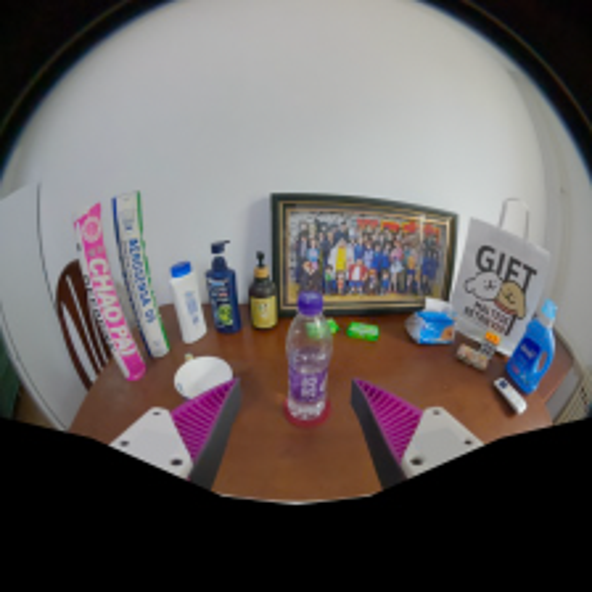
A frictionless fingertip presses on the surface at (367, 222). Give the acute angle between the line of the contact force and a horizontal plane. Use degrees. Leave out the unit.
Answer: 11
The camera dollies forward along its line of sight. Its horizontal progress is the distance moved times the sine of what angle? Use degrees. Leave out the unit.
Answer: 63
